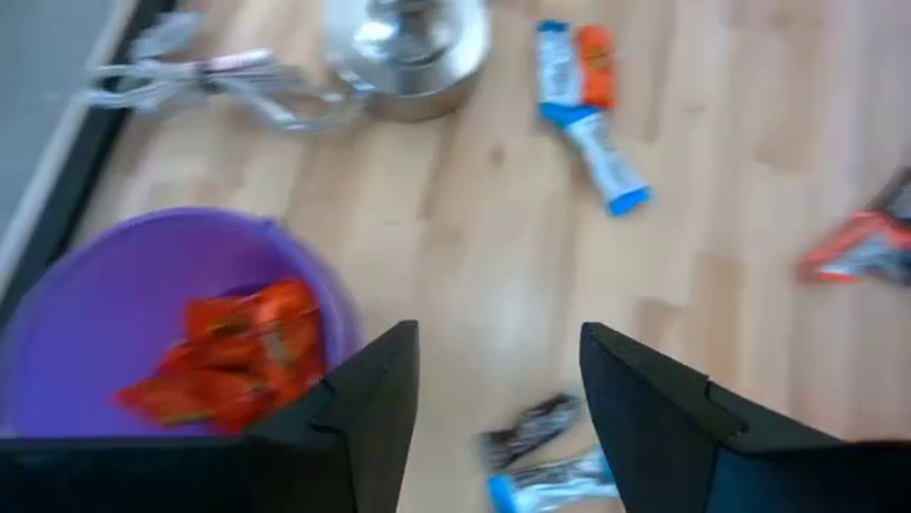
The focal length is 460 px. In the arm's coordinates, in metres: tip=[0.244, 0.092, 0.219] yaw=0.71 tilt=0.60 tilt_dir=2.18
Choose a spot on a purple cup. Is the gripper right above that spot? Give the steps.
Purple cup: pixel (96, 325)
Going straight down, the gripper lands at: (454, 365)
Error right in the picture ≈ -0.189 m
Error up in the picture ≈ 0.018 m
Picture right, in the arm's axes = (cos(yaw), sin(yaw)) = (cos(0.71), sin(0.71)) = (0.758, 0.652)
Picture up, in the arm's axes = (-sin(yaw), cos(yaw)) = (-0.652, 0.758)
Move = error right × picture right + error up × picture up = -0.189 × (0.758, 0.652) + 0.018 × (-0.652, 0.758) = (-0.155, -0.110) m
Target = tip + move = (0.244, 0.092) + (-0.155, -0.110) = (0.089, -0.018) m
Distance to move = √((-0.155)² + (-0.110)²) = 0.190 m
Lined up (within 0.02 m)? 0.190 ≥ 0.02, so no
